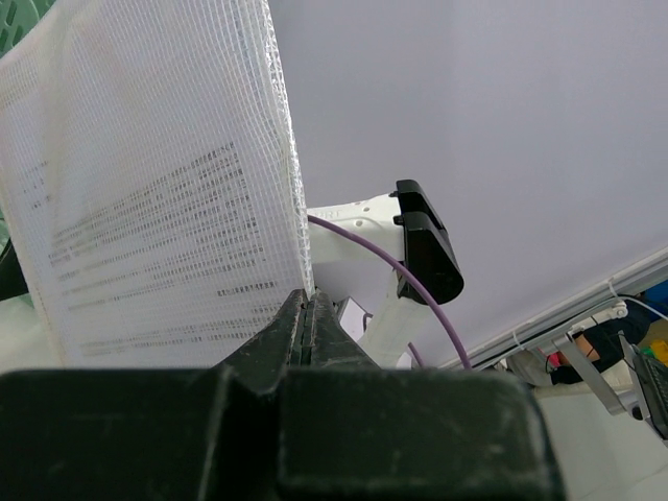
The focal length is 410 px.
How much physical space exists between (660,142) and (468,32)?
35.3cm

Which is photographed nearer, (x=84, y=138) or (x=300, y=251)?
(x=300, y=251)

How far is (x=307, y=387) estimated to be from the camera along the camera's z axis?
34 mm

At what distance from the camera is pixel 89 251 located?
21.4 centimetres

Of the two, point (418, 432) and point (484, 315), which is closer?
point (418, 432)

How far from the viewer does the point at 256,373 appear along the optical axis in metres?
0.07

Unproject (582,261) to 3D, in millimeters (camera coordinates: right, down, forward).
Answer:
(480, 13, 759)

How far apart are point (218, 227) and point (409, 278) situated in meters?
0.31

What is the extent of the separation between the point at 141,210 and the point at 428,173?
2.119 feet

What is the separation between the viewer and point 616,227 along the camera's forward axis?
71.8 cm

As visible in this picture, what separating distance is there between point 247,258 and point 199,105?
65 mm

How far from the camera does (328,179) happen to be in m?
0.84

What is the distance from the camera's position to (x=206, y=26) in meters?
0.16

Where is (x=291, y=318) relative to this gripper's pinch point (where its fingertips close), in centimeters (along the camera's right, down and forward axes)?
(-0.4, 0.1, -3.9)

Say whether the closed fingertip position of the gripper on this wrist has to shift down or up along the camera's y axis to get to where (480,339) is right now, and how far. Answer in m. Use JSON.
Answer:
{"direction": "down", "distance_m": 0.170}

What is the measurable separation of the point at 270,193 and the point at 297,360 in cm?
8.4

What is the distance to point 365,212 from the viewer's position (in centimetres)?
44.6

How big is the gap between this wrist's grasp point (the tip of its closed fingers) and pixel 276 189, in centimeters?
4.4

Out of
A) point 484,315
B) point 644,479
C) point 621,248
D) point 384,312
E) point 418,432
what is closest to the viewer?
point 418,432

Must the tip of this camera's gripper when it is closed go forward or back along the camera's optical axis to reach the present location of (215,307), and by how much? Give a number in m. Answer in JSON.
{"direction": "forward", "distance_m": 0.029}

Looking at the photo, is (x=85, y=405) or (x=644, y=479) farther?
(x=644, y=479)

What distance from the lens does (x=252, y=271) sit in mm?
167

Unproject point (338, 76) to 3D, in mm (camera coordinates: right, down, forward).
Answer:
(23, -322, 740)

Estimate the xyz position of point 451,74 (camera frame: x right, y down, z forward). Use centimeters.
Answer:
(20.8, -29.8, 67.5)

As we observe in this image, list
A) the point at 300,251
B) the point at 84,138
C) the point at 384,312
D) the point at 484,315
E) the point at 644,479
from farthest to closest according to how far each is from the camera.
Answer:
the point at 644,479 > the point at 484,315 > the point at 384,312 > the point at 84,138 > the point at 300,251

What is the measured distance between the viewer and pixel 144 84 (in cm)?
17.7

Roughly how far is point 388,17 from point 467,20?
0.409 ft
